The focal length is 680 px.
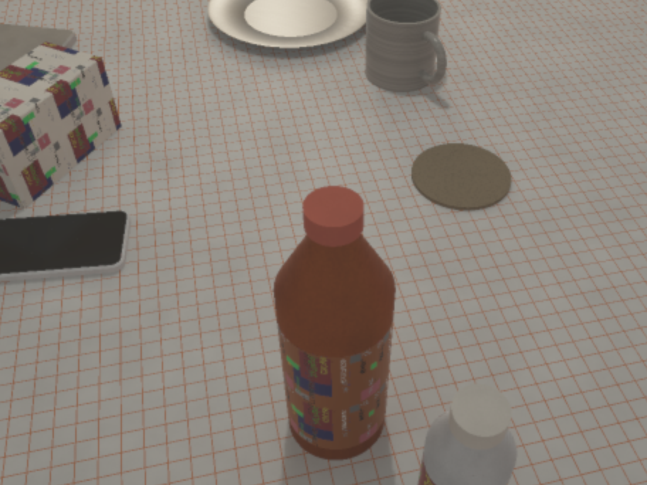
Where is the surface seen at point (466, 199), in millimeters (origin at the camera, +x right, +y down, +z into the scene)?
(132, -40, 623)

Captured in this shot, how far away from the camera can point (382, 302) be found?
0.359 meters

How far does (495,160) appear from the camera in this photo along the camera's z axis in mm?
662

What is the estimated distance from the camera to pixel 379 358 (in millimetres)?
386

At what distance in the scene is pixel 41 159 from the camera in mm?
630

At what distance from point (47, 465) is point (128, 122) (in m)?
0.377

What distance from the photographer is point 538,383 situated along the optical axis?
0.486 m

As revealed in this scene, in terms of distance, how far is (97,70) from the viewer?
2.164 ft

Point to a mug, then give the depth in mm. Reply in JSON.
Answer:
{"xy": [403, 44], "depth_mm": 715}

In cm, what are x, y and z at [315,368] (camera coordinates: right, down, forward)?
(-0.4, 6.9, 37.6)

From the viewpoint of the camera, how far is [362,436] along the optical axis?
0.435 meters

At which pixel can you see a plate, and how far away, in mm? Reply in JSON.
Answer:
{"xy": [288, 9], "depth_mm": 883}

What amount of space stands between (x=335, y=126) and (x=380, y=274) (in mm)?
377

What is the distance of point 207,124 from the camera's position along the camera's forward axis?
71.8 cm

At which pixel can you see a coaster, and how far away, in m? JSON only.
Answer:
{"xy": [461, 176], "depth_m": 0.646}

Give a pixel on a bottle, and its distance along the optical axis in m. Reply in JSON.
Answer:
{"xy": [464, 470], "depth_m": 0.338}
